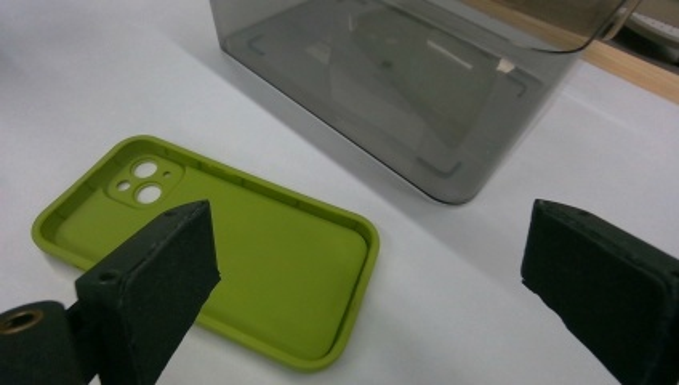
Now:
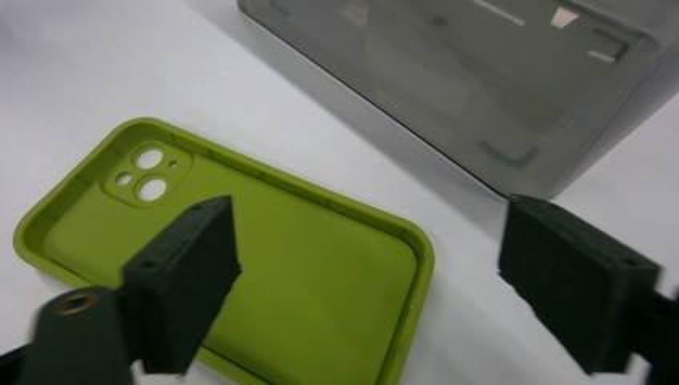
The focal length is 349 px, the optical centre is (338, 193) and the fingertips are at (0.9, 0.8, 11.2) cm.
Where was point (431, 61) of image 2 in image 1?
[382, 95]
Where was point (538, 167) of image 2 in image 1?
[461, 177]
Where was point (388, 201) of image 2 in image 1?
[345, 202]
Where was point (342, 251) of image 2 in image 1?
[308, 241]
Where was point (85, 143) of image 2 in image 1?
[88, 156]
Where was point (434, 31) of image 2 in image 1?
[383, 72]
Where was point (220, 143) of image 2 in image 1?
[207, 156]
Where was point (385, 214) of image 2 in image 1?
[343, 210]
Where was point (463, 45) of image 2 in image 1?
[405, 84]
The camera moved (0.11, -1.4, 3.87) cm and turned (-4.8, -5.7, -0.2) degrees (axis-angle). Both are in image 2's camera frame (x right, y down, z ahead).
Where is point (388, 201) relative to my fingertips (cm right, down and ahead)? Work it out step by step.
Same point in image 1: (345, 202)
Lens distortion: small
Corrected for the turn = (345, 202) rotated by (4.8, 5.7, 0.2) degrees = (380, 173)
Shift in y = 173 - 201 = -28 px
Pixels from centre = 173 - 193 = -20 px
Depth = (focal length * move down - pixels from centre * move ahead) / shift = (349 * (-1.4) - (-20) * 3.87) / (-28) = (-488.6 - (-77.4)) / (-28) = -411.2 / (-28) = 14.7 cm
Right of the camera = (x - centre x) * depth / focal length = (388 - 338) * 14.7 / 349 = 2.1 cm
Down from the camera = (y - centre y) * depth / focal length = (201 - 193) * 14.7 / 349 = 0.3 cm
From the fingertips = (right, down, depth) - fingertips = (2.1, 0.3, 14.7) - (0.9, 0.8, 11.2) = (1.2, -0.5, 3.5) cm
Between the fingers? no
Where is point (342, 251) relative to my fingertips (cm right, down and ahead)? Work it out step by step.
Same point in image 1: (308, 241)
Lens distortion: small
Corrected for the turn = (308, 241) rotated by (4.8, 5.7, 0.2) degrees = (343, 211)
Shift in y = 211 - 251 = -40 px
Pixels from centre = 211 - 193 = 18 px
Depth = (focal length * move down - pixels from centre * move ahead) / shift = (349 * (-1.4) - 18 * 3.87) / (-40) = (-488.6 - 69.66) / (-40) = -558.26 / (-40) = 14.0 cm
Right of the camera = (x - centre x) * depth / focal length = (342 - 338) * 14.0 / 349 = 0.2 cm
Down from the camera = (y - centre y) * depth / focal length = (251 - 193) * 14.0 / 349 = 2.3 cm
From the fingertips = (right, down, depth) - fingertips = (0.2, 2.3, 14.0) - (0.9, 0.8, 11.2) = (-0.7, 1.5, 2.8) cm
Between the fingers? no
